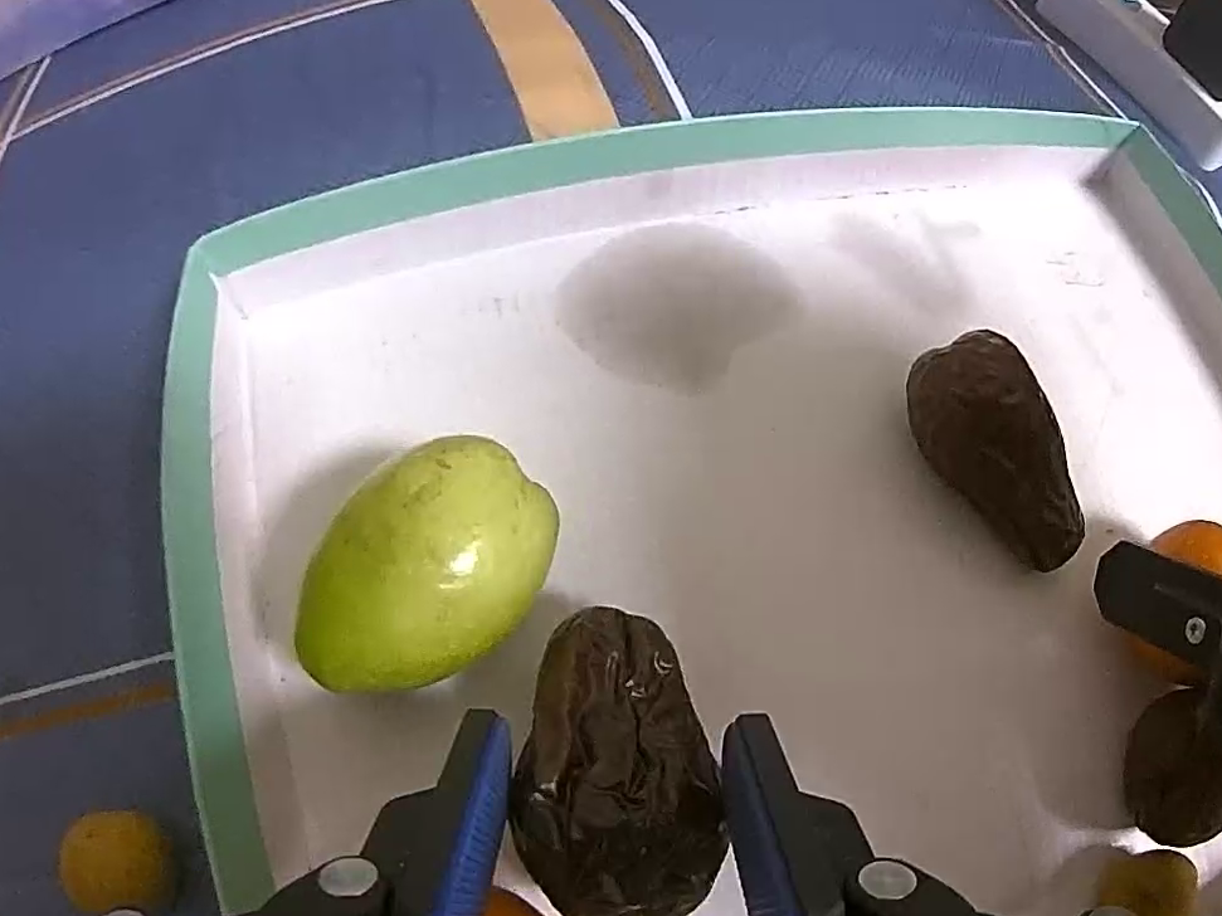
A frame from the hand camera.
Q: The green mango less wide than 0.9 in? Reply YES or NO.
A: NO
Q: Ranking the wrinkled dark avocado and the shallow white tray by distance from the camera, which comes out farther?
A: shallow white tray
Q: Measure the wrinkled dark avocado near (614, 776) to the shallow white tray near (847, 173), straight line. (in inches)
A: 6.8
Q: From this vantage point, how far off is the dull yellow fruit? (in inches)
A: 4.6
